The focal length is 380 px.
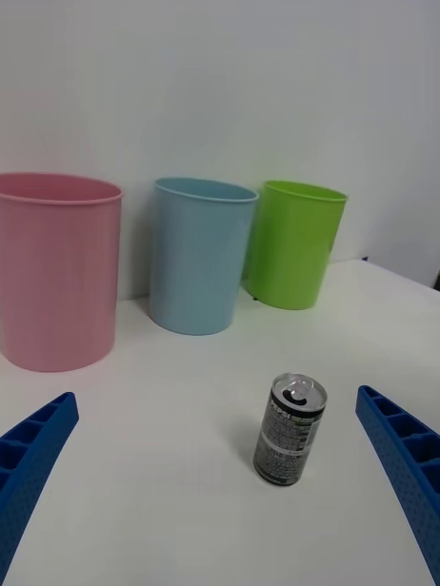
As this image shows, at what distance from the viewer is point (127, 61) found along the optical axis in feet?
1.702

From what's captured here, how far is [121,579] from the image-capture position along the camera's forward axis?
0.279 metres

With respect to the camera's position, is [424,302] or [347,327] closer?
[347,327]

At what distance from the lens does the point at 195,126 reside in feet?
2.038

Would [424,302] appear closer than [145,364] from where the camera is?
No

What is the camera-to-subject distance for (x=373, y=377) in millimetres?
567

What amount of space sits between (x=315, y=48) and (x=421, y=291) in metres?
0.606

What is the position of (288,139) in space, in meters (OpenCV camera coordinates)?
(0.136, -0.306, 0.744)

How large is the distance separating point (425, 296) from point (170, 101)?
0.724 meters

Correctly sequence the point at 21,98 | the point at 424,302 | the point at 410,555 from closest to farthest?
the point at 410,555, the point at 21,98, the point at 424,302

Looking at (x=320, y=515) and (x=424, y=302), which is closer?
(x=320, y=515)

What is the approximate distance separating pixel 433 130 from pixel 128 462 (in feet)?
3.655

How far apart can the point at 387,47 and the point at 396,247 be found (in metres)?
0.597

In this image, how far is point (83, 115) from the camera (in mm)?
520

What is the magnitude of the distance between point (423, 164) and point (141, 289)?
2.905ft

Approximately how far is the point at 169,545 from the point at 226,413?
17.2 centimetres

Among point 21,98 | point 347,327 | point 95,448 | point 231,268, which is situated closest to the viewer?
point 95,448

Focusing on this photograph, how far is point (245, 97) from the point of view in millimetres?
650

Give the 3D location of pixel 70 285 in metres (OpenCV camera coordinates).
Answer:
(-0.176, -0.008, 0.438)

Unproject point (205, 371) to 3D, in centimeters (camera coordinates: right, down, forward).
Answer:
(-2.1, 11.1, 52.9)

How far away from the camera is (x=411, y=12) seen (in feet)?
2.551

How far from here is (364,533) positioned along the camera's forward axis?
33.5cm

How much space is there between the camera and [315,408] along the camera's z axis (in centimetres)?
33.4
